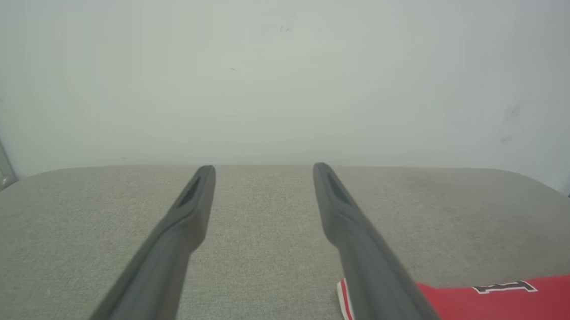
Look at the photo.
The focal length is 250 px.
Along the camera's viewing axis, the surface at (527, 110) is 75 centimeters out.
Straight-line distance, the surface at (480, 246) to the surface at (552, 241): 14 centimeters.
The scene depth at the surface at (283, 50) is 55 centimeters.
Between the surface at (521, 92) and the surface at (480, 246), the object deeper in the scene is the surface at (521, 92).
Along the camera's viewing axis, the surface at (552, 241) is 37 centimeters out.
